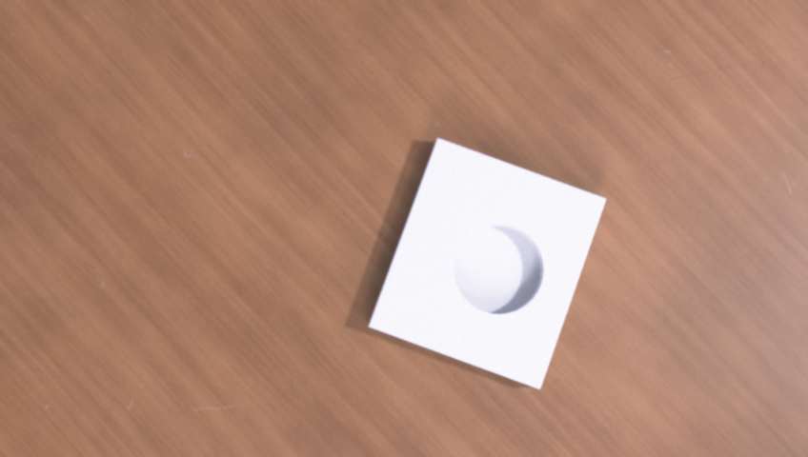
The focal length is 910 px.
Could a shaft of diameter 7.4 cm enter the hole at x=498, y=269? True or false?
false

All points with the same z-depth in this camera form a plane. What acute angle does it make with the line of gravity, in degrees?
85 degrees

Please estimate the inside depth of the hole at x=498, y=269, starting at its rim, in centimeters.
0.8 cm

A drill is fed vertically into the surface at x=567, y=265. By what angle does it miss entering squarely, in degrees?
0 degrees

